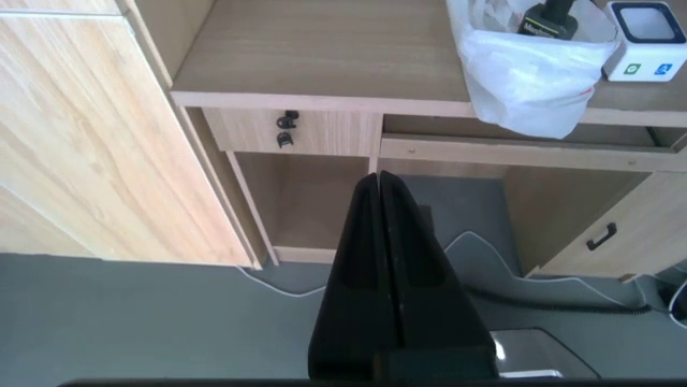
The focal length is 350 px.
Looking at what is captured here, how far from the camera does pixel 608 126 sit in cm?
61.1

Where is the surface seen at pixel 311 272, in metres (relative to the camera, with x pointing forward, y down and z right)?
(1.123, 0.229, -0.087)

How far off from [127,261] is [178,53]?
2.841 feet

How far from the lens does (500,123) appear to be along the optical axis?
0.474m

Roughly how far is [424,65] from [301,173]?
0.695 m

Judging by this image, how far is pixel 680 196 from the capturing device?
26.87 inches

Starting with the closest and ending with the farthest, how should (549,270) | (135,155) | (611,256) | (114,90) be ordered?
1. (114,90)
2. (135,155)
3. (611,256)
4. (549,270)

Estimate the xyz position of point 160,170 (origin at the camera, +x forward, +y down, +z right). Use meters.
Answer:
(0.675, -0.058, -0.343)

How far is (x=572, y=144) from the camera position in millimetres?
591

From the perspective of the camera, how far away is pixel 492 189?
4.243 ft

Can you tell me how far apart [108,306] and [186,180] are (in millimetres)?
649

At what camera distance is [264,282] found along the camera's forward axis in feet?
3.626

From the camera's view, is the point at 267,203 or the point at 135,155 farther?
the point at 267,203

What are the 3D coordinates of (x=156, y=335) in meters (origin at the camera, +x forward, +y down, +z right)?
(1.015, 0.390, -0.527)

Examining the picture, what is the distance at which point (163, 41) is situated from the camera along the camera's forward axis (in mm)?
503

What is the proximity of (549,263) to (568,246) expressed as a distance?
11.2 cm

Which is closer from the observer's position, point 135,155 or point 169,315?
point 135,155

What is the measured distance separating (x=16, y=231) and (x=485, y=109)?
1.215m

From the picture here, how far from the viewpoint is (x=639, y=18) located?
0.527 metres

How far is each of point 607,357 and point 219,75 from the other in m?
1.206

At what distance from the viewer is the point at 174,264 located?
114.3 cm

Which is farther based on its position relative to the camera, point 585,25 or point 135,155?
point 135,155

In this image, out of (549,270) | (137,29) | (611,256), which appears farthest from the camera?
(549,270)
